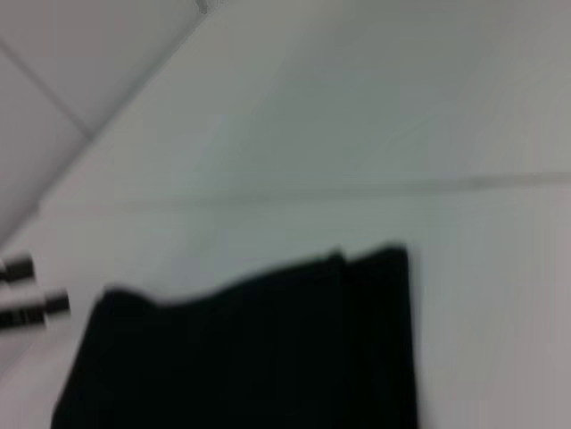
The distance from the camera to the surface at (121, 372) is 0.43m.
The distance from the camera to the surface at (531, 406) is 0.26m.
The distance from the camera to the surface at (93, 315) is 0.50m.
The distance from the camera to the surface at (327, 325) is 0.35m.
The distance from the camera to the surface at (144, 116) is 0.81m.
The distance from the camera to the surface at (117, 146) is 0.79m.
